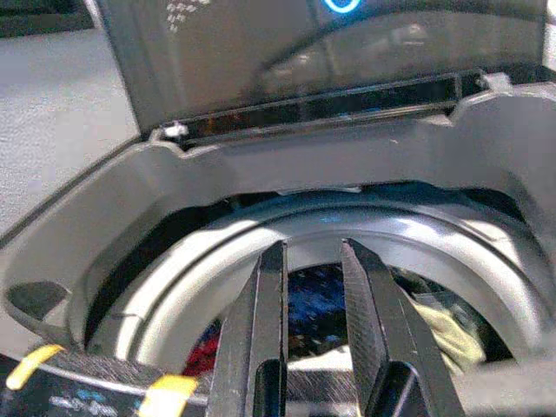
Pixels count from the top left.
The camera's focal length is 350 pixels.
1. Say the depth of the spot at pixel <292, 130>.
approx. 0.350 m
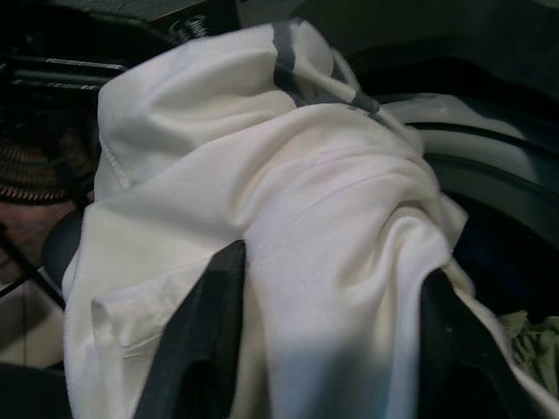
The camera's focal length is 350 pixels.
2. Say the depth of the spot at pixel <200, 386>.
approx. 0.066 m
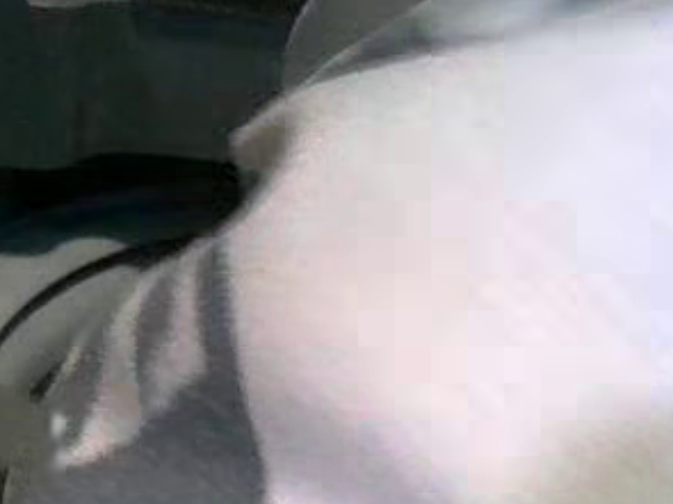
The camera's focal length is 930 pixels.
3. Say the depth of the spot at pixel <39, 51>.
approx. 0.336 m
